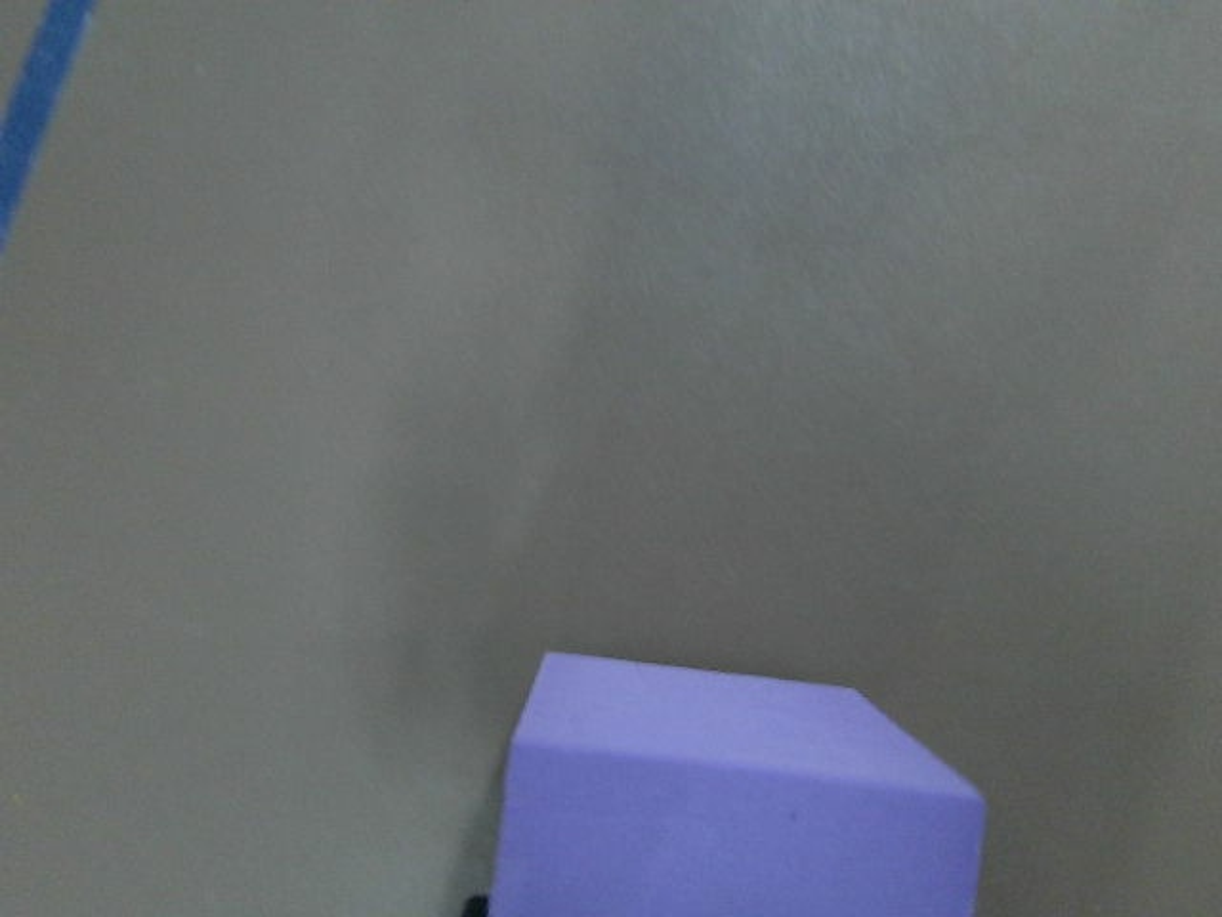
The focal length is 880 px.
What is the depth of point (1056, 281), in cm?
18.4
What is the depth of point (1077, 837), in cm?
17.7
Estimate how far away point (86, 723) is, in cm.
18.0
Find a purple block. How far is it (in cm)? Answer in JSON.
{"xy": [673, 791], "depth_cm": 10.9}
